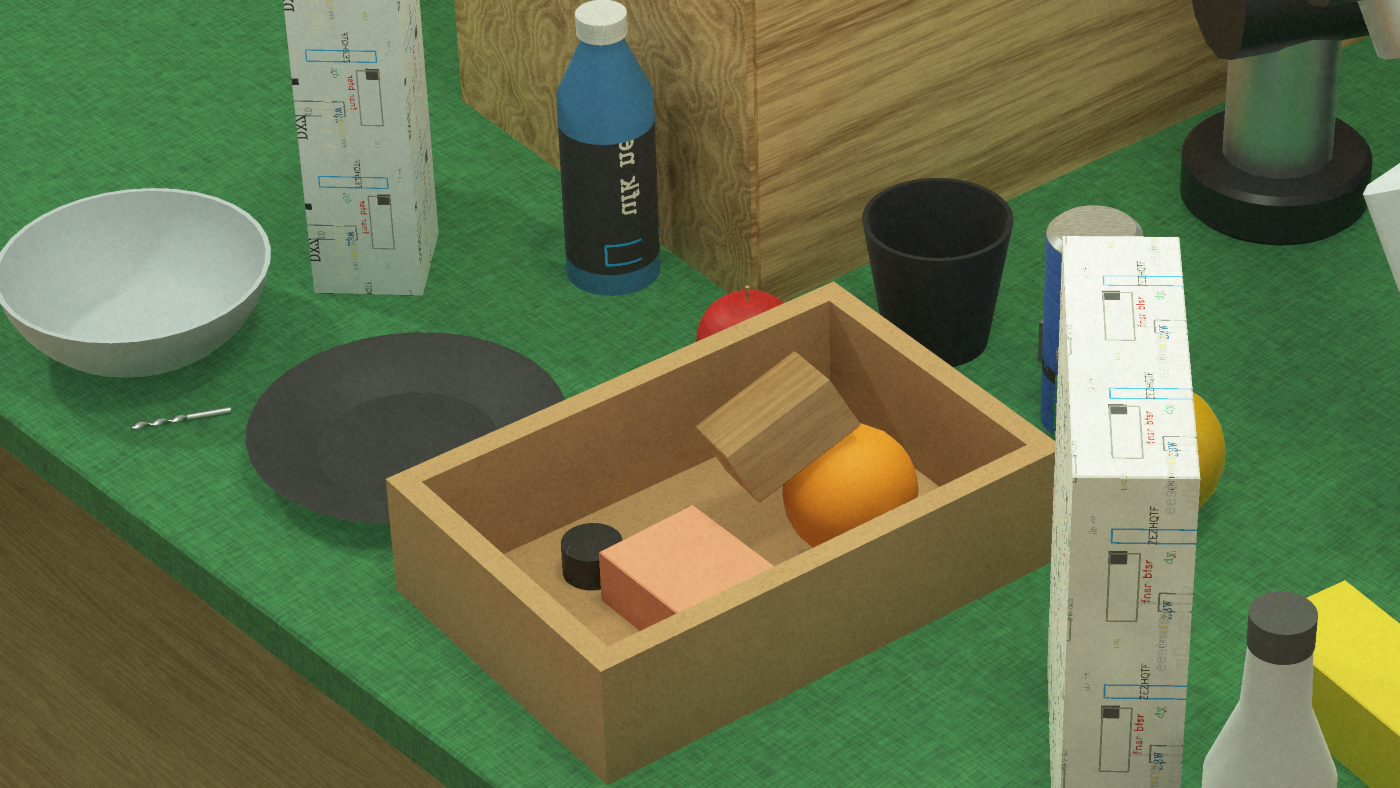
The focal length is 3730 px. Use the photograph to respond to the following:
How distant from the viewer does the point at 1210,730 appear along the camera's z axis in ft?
6.27

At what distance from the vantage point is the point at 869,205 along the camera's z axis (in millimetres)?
2163

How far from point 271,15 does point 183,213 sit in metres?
0.31

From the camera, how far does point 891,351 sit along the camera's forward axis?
2067mm

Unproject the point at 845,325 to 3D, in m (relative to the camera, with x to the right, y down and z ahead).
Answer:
(0.082, -0.038, 2.098)

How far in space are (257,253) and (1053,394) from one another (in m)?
0.48

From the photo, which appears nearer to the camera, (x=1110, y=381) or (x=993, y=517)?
(x=1110, y=381)

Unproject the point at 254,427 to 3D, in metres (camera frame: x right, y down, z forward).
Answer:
(-0.252, 0.019, 2.115)

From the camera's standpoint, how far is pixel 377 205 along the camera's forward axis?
221.3cm

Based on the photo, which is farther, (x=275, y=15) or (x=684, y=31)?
(x=275, y=15)

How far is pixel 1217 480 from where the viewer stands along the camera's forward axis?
202.6cm

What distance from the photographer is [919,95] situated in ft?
7.29

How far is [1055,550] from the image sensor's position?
1.85 m

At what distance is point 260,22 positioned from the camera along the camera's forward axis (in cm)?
252.1

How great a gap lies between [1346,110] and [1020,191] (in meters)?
0.23

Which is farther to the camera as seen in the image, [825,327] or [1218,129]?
[1218,129]

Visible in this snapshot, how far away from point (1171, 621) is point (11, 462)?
66.36 inches
